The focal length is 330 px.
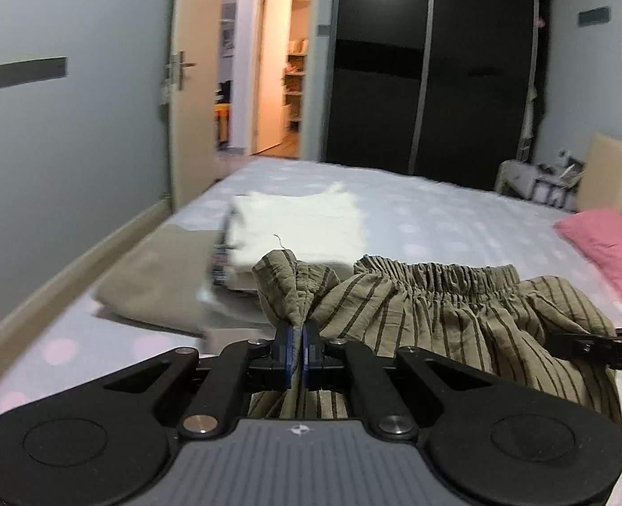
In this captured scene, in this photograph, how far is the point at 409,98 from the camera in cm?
213.9

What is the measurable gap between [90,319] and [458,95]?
97.51 inches

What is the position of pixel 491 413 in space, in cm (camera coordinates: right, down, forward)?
(4.0, 3.5, 5.9)

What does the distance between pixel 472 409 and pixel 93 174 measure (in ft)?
5.841

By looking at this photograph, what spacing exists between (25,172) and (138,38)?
0.940m

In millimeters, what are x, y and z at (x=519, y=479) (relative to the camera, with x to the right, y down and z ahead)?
(36, 39, 39)

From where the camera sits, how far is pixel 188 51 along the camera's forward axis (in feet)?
5.606

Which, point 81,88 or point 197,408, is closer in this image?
point 197,408

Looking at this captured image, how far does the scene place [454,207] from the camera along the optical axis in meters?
1.253

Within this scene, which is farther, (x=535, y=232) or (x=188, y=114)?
(x=188, y=114)

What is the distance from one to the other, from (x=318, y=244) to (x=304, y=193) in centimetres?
78.1

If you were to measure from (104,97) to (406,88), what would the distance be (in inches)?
76.23

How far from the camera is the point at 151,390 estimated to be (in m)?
0.069

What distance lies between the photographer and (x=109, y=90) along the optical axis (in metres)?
1.315

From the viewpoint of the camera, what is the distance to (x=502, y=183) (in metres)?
2.095

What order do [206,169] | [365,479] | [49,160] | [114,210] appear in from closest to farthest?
[365,479] < [49,160] < [114,210] < [206,169]

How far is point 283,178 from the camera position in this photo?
134.2 cm

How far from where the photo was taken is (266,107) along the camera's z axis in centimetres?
345.2

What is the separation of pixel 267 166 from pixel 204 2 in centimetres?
139.2

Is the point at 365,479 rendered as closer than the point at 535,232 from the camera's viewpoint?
Yes

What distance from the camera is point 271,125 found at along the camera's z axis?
11.958 ft

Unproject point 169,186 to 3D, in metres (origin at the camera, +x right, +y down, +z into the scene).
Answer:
(-0.943, -0.443, 2.065)

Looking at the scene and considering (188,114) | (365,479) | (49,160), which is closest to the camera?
(365,479)
